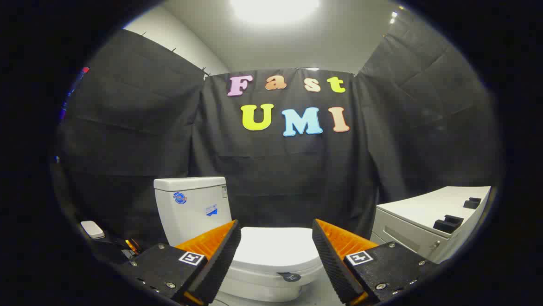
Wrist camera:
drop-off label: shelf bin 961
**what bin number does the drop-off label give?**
bin 961

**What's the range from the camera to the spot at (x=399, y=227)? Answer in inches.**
10.6 in

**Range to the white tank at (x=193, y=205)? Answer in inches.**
18.3 in

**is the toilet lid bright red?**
no, it's white

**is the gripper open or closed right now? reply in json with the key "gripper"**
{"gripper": "open"}

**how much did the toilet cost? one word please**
unknown

